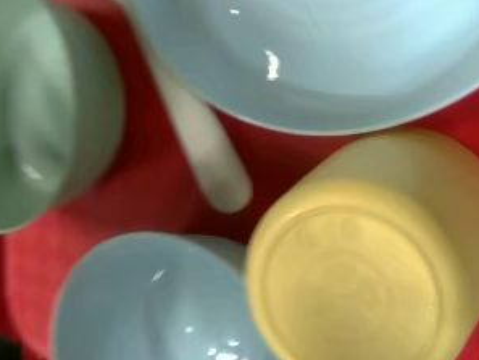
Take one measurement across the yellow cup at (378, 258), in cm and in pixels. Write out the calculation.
Actual size ≈ 5.3 cm
Opposite edges: (301, 181), (463, 343)
Size in pixels = √((463 − 301)² + (343 − 181)²) = 229 px
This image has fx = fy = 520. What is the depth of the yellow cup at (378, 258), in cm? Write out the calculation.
Depth = focal length × actual size ÷ size in pixels = 520 × 5.3 ÷ 229 = 12.0 cm
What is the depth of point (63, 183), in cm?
22.2
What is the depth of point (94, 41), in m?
0.230
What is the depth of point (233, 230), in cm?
23.5
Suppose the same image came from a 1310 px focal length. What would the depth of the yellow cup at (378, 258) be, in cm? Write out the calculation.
Depth = focal length × actual size ÷ size in pixels = 1310 × 5.3 ÷ 229 = 30.3 cm
